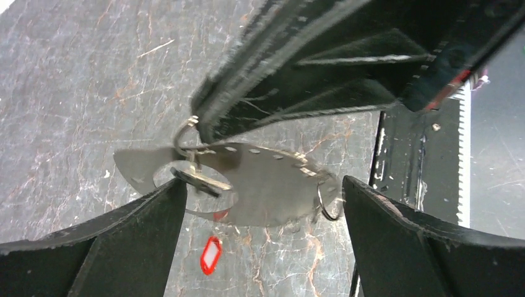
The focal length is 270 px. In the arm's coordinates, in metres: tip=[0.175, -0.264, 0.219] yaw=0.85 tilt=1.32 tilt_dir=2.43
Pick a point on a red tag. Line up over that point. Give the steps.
Red tag: at (212, 252)
Going straight down, the gripper lands at: (263, 182)
Gap right in the picture ~ -0.070 m
Gap up in the picture ~ -0.023 m
Picture right, in the arm's axes = (cos(yaw), sin(yaw)) = (cos(0.85), sin(0.85)) = (0.660, 0.751)
Picture up, in the arm's axes = (-sin(yaw), cos(yaw)) = (-0.751, 0.660)
Move = gap right * picture right + gap up * picture up = -0.070 * (0.660, 0.751) + (-0.023) * (-0.751, 0.660) = (-0.029, -0.068) m
New position = tip + move = (0.175, -0.264) + (-0.029, -0.068) = (0.146, -0.332) m
Distance to move = sqrt((-0.029)**2 + (-0.068)**2) = 0.074 m
Lined up already (within 0.02 m)? 0.074 >= 0.02, so no
